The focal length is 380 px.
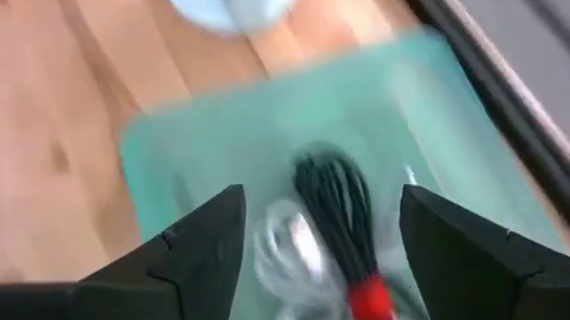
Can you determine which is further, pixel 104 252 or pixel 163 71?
pixel 163 71

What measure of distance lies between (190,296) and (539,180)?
269 millimetres

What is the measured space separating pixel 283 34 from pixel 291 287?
17.9 centimetres

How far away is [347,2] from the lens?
29.8cm

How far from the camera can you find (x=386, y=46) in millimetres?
218

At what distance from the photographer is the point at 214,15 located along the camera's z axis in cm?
27.6

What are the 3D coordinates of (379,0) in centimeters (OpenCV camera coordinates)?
(7.5, -12.8, 30.0)

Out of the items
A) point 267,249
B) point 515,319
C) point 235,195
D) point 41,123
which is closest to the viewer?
point 515,319

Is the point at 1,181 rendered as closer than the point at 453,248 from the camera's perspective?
No

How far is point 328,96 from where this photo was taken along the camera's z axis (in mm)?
272

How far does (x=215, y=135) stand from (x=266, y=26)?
0.308 feet

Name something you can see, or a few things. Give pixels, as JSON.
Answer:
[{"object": "red tie", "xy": [370, 302]}]

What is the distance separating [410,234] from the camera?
0.319 feet

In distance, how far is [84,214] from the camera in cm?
24.1

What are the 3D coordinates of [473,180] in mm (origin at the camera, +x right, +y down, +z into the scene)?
(124, 13, 251)

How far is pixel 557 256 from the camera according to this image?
6.6 centimetres

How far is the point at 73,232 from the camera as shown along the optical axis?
0.238m

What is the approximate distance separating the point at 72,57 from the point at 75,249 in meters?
0.134
